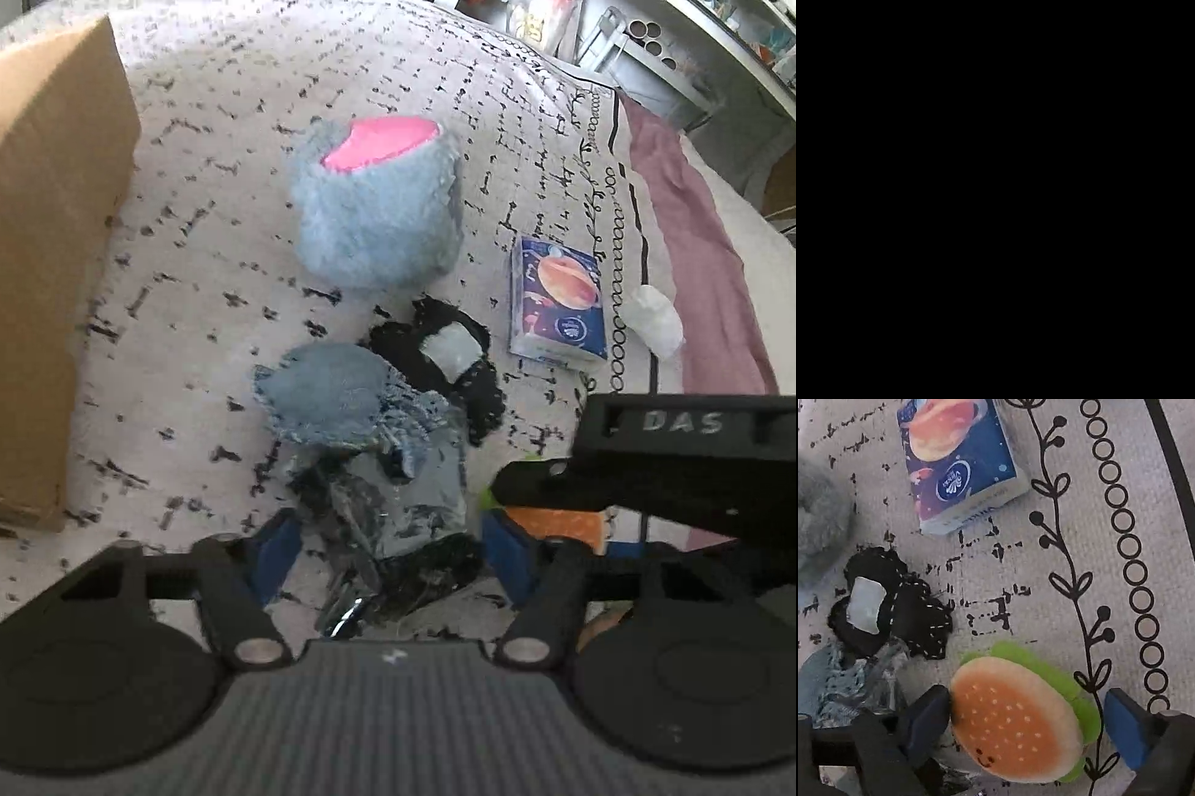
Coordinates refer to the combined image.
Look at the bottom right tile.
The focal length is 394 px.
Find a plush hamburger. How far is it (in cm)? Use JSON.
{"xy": [1017, 720], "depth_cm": 11.7}
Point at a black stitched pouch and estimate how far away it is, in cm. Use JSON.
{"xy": [890, 615], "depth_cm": 17.0}
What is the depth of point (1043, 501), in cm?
16.4
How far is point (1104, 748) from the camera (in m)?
0.143
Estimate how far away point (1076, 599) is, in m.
0.155
